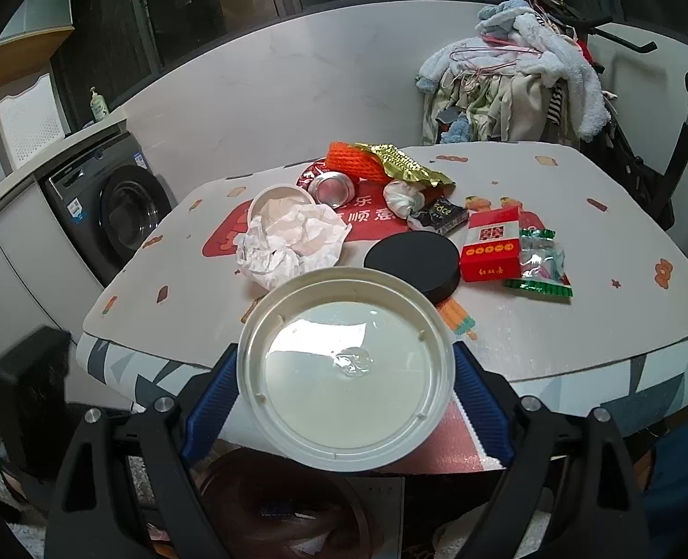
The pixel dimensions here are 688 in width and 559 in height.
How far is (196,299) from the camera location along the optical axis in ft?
1.081

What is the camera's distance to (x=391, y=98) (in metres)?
1.045

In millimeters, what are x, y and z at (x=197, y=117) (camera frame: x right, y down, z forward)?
(-676, -736, 1008)

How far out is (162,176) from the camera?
3.830ft

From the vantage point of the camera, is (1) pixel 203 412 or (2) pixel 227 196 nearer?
(1) pixel 203 412

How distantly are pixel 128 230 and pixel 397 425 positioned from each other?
54.77 inches

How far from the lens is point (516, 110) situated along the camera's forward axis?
0.551 meters

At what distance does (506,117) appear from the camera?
1.907 feet

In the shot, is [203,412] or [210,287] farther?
[210,287]

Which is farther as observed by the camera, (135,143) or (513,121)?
(135,143)

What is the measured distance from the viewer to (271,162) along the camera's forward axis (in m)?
1.212

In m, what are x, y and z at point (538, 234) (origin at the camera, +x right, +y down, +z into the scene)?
(0.205, -0.046, 0.243)

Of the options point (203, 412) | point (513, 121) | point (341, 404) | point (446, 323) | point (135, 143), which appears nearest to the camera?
point (203, 412)

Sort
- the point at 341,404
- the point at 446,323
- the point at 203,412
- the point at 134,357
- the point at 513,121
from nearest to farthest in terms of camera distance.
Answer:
the point at 203,412, the point at 341,404, the point at 446,323, the point at 134,357, the point at 513,121

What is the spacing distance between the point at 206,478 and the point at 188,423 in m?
0.362

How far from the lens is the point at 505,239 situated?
0.723 feet

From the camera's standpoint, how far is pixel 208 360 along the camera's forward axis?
252 mm

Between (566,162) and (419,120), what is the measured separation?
2.962 feet

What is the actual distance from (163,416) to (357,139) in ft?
4.287

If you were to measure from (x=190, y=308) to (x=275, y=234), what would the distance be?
0.146 m

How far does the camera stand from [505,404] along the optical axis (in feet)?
0.231

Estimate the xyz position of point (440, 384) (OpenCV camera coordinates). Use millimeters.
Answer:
(38, 42, 102)

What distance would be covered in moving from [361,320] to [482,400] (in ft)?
0.221
